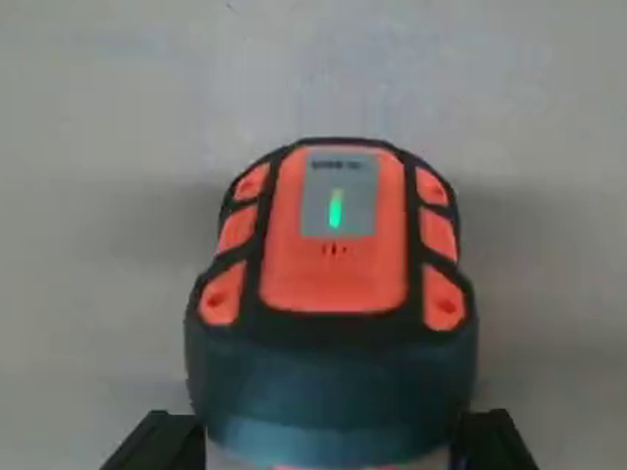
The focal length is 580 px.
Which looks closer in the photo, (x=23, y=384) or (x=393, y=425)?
(x=393, y=425)

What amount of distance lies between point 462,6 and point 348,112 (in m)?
0.05

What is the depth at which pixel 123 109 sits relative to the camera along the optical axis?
207mm

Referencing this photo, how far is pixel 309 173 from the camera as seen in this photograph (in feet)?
0.51

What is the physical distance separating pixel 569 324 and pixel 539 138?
6.9cm

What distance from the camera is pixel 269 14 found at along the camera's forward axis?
0.20 meters

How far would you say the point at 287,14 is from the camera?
0.649ft

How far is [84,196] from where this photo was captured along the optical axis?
0.21 m

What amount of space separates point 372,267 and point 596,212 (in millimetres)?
112

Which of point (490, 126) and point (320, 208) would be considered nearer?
point (320, 208)

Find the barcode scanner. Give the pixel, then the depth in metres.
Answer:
[332, 311], 0.121 metres

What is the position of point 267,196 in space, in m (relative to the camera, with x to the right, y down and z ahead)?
(-0.012, -0.010, 0.155)

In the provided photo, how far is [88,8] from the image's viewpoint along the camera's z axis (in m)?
0.20

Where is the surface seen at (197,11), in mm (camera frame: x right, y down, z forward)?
(-39, -76, 200)

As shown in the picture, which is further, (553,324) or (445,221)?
(553,324)

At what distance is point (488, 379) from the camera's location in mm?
210

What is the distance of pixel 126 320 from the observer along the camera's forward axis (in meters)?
0.22

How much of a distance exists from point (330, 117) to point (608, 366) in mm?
138
